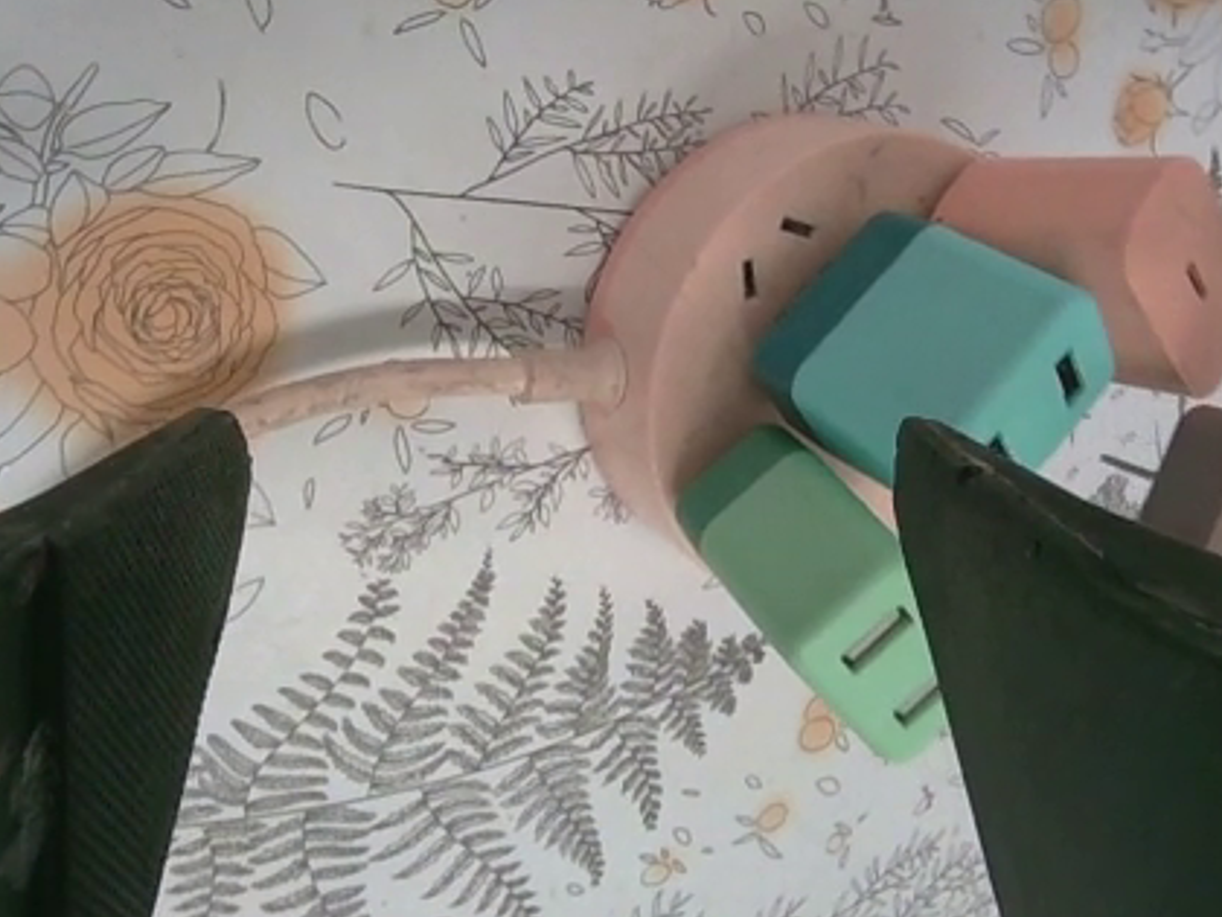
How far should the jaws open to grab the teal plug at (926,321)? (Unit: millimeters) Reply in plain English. The teal plug at (926,321) is approximately 49 millimeters in width.
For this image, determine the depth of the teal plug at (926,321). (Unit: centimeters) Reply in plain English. Relative to the camera, the teal plug at (926,321) sits at a depth of 19 centimeters.
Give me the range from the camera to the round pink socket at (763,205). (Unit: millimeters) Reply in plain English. From where the picture was taken, the round pink socket at (763,205) is about 208 millimeters away.
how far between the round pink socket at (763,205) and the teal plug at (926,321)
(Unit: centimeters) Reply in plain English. distance from the round pink socket at (763,205) to the teal plug at (926,321) is roughly 4 centimeters
